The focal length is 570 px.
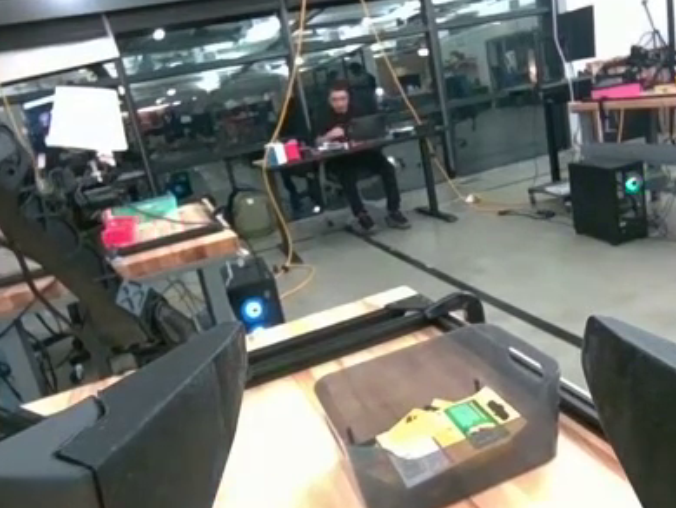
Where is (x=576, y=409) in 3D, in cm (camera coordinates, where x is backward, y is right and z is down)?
(-51.0, 22.2, 14.5)

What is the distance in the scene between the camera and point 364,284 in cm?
341.2

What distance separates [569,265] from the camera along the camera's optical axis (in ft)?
9.80

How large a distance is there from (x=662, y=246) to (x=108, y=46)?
152.18 inches

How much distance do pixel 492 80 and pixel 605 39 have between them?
1130 mm

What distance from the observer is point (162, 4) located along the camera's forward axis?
13.576ft

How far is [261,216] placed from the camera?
419.4 centimetres

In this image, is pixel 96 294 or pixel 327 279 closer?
pixel 96 294

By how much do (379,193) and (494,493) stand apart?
4274 millimetres

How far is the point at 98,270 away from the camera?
1.993 ft

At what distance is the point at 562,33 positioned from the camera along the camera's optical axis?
3494 millimetres

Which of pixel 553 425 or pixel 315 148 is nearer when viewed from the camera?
pixel 553 425

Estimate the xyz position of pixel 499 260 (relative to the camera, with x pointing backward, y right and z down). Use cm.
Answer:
(-331.3, 96.7, 3.5)

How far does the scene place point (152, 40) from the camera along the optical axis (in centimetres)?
432.3

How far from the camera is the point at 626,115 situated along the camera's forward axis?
3.20 metres

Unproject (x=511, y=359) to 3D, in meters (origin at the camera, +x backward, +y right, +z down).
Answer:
(-0.520, 0.164, 0.099)

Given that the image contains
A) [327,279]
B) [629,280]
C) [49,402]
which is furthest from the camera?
[327,279]

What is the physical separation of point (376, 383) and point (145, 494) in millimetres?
510

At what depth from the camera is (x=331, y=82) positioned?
459.1cm

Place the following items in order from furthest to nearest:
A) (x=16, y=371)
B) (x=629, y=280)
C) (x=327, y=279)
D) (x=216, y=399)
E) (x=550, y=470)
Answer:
(x=327, y=279) → (x=629, y=280) → (x=16, y=371) → (x=550, y=470) → (x=216, y=399)

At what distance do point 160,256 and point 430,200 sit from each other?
10.644 ft

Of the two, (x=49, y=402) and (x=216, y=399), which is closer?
(x=216, y=399)

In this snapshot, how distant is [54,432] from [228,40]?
4.74 metres
